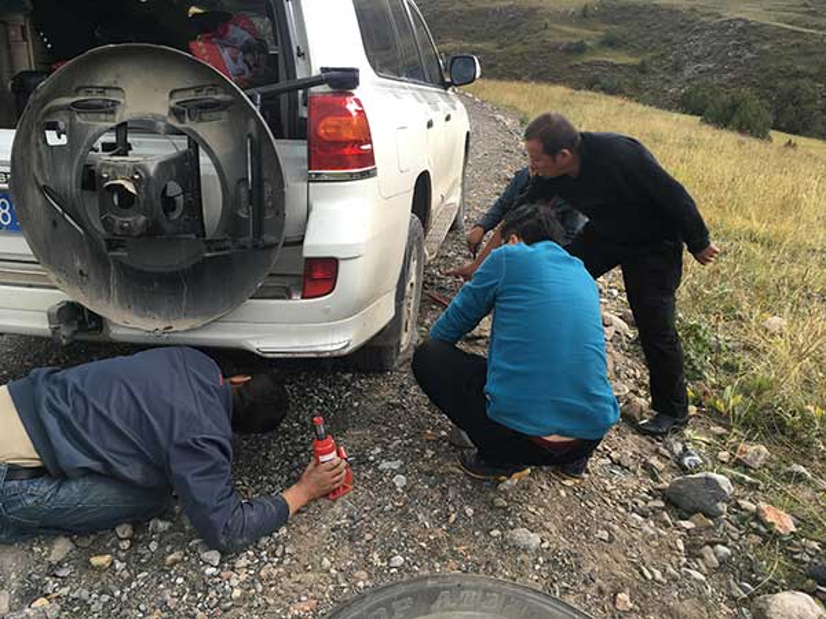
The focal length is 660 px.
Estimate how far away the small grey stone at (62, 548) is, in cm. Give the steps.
Edges: (69, 538), (49, 561)
True size ≈ 10.7 cm
Size in pixels = sqrt((69 - 49)^2 + (561 - 538)^2) = 30 px
Depth = focal length * true size / size in pixels = 660 * 10.7 / 30 = 235.4 cm
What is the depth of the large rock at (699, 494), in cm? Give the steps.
Edges: (666, 487), (731, 498)
True size ≈ 27.5 cm
Size in pixels = sqrt((731 - 666)^2 + (498 - 487)^2) = 66 px
Depth = focal length * true size / size in pixels = 660 * 27.5 / 66 = 275.0 cm
